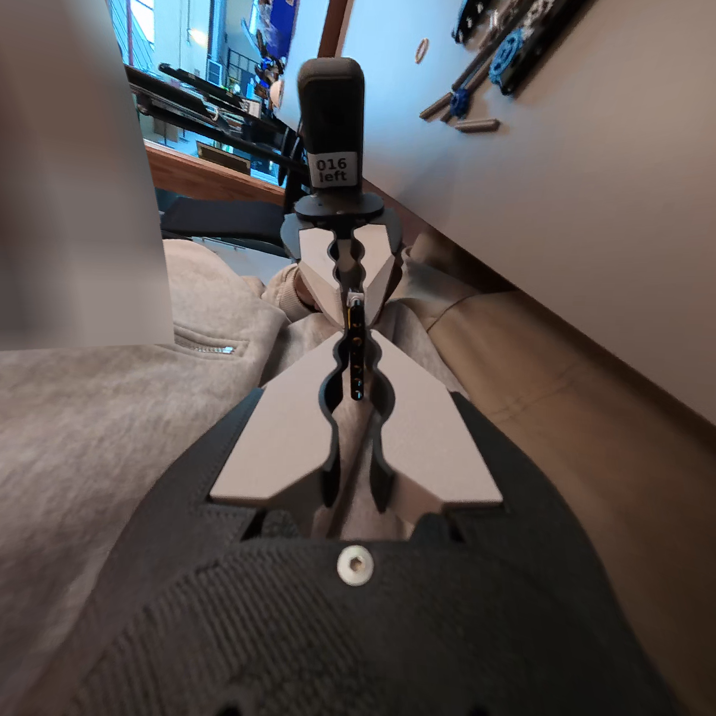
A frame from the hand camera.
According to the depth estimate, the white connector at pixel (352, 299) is 15.5 cm from the camera.
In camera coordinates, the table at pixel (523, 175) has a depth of 14.6 cm.
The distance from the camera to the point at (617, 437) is 13.4 cm.
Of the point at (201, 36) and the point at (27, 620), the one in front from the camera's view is the point at (27, 620).
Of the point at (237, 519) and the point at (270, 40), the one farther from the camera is the point at (270, 40).
